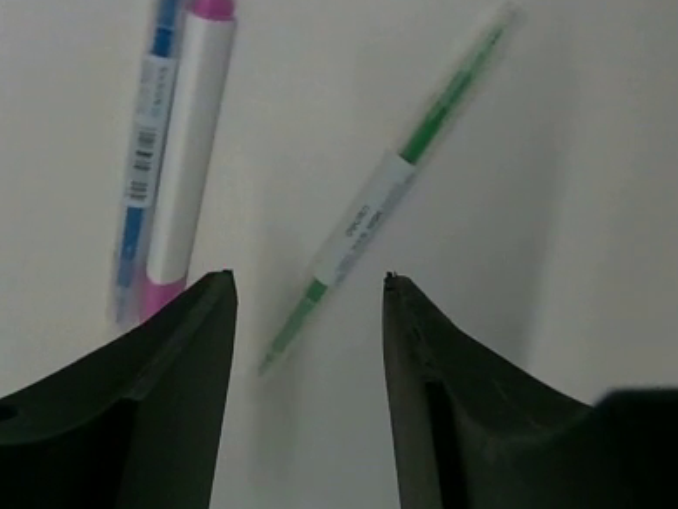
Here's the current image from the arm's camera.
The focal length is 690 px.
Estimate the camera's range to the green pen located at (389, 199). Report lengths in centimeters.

Maybe 21.3 cm.

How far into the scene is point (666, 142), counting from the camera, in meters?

Approximately 0.201 m.

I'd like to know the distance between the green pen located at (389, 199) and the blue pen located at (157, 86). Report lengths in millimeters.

That's roughly 79 mm.

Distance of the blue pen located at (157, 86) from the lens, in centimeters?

I'd estimate 20.2 cm.

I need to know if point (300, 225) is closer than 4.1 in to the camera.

No

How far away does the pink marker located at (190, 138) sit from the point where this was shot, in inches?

I'd say 8.2 in.

